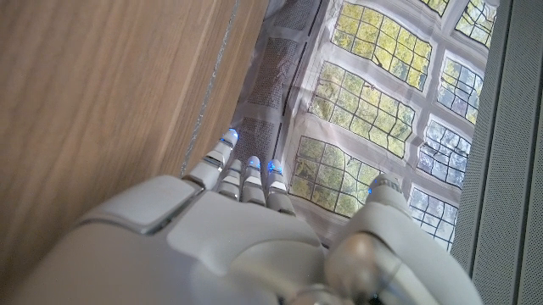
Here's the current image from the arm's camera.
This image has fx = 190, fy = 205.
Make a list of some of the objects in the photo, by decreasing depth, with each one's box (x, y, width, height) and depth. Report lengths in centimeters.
gray perforated metal panel: [451, 0, 60, 275]; 118.7 cm
window print fabric curtain: [283, 0, 214, 251]; 60.7 cm
gray perforated metal panel: [249, 38, 49, 71]; 57.3 cm

